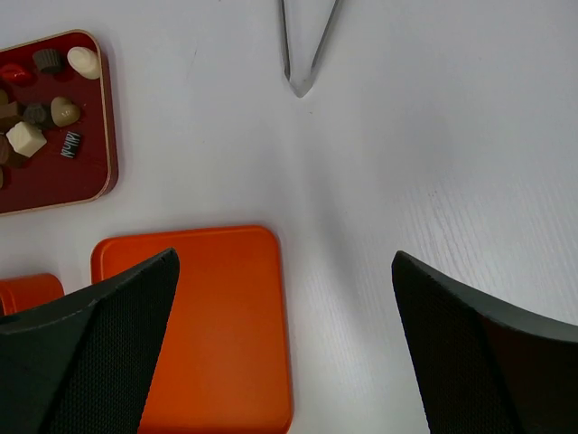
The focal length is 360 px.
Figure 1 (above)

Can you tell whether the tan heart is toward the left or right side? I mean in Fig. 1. left
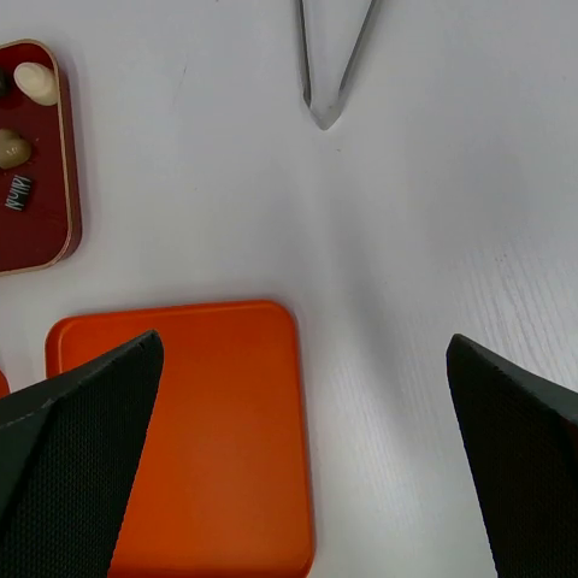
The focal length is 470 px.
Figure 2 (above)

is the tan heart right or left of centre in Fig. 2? left
